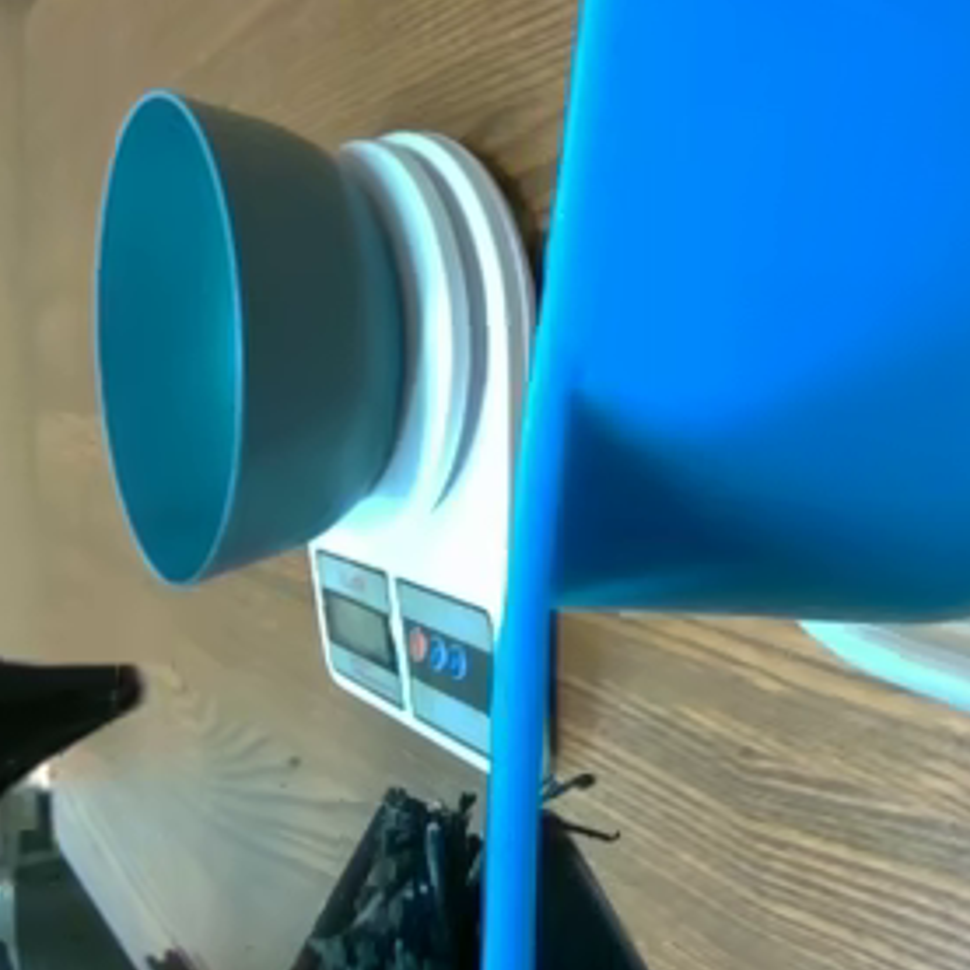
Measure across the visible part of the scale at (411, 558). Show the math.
Physical size: about 22.0 cm
Opposite edges: (399, 720), (445, 137)
Size in the image = sqrt((445 - 399)^2 + (720 - 137)^2) = 585 px
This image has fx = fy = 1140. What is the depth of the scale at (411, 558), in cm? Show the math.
Depth = focal length * physical size / size in the image = 1140 * 22.0 / 585 = 42.9 cm
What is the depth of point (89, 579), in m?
0.933
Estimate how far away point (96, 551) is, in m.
0.906
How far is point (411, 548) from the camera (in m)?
0.412
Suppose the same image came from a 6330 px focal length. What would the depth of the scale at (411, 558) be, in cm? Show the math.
Depth = focal length * physical size / size in the image = 6330 * 22.0 / 585 = 238.1 cm
